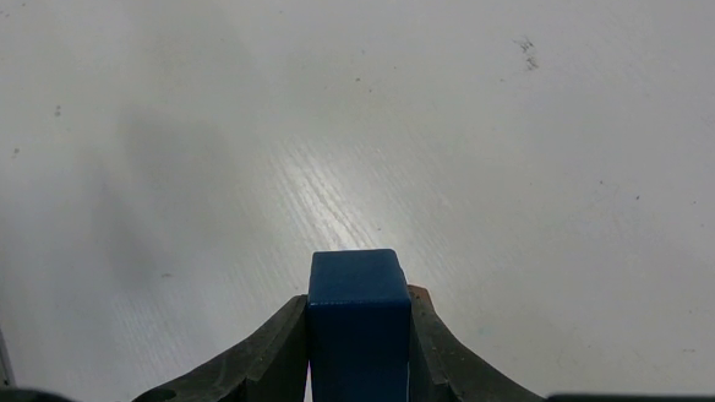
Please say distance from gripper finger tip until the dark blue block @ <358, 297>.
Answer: 0.014 meters
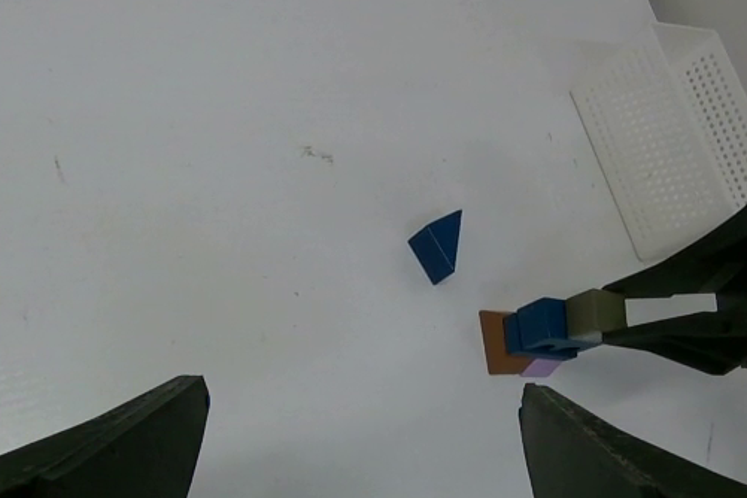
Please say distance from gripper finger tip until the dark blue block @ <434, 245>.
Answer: 0.298 meters
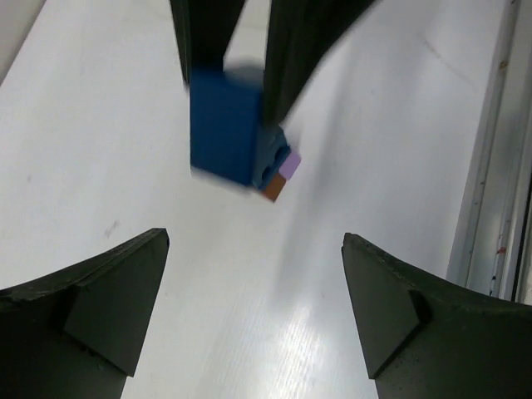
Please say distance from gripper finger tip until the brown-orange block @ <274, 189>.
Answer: 0.223 meters
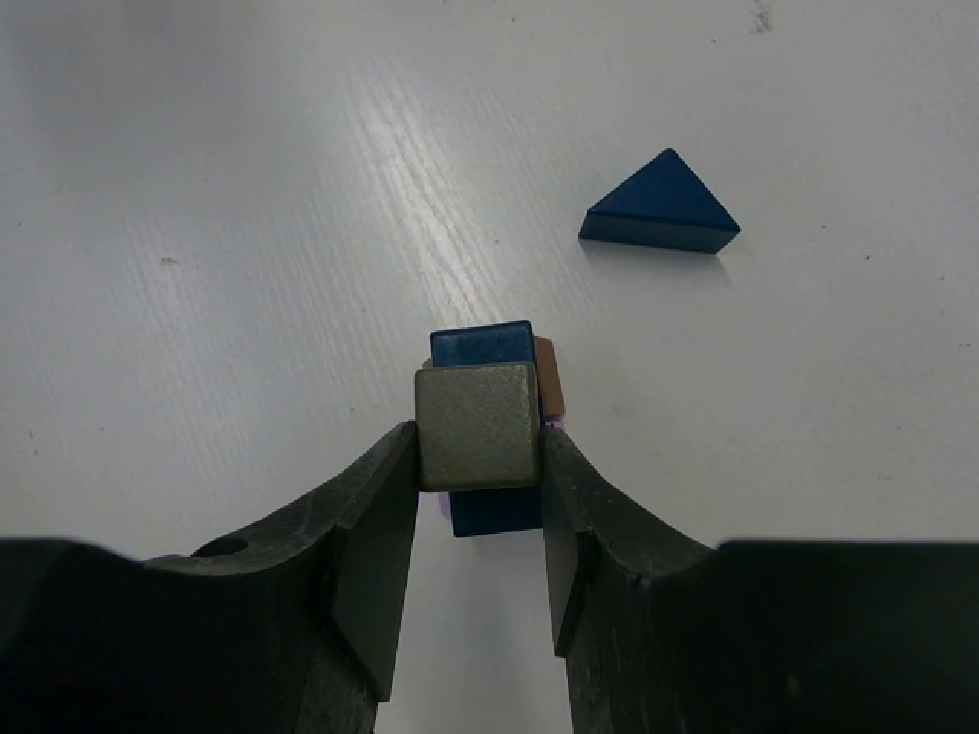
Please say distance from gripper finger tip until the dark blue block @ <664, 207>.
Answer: 0.121 meters
